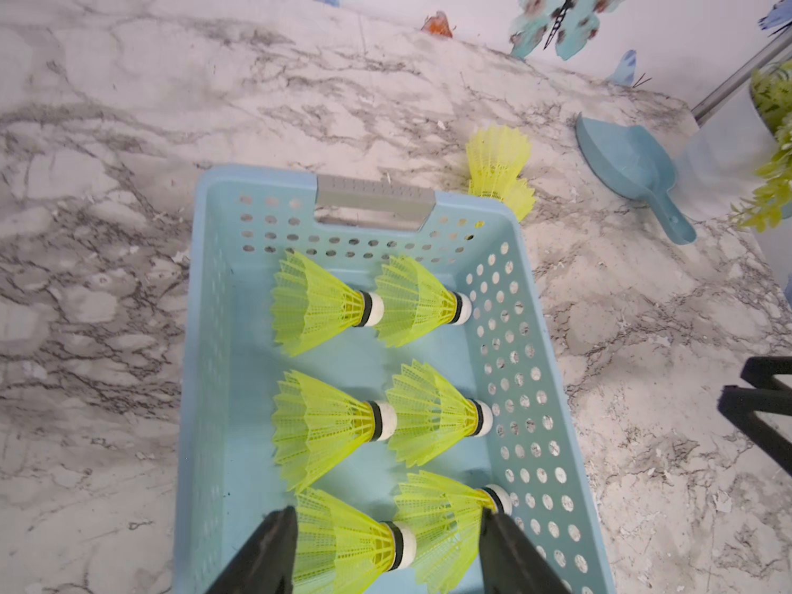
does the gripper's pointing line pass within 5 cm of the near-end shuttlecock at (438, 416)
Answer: No.
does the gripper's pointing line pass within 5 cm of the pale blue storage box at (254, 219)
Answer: No.
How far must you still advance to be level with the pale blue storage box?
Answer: 16.7 cm.
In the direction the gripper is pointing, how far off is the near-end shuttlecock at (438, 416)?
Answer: 11.6 cm.
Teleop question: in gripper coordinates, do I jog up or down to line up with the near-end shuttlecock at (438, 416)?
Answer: Down.
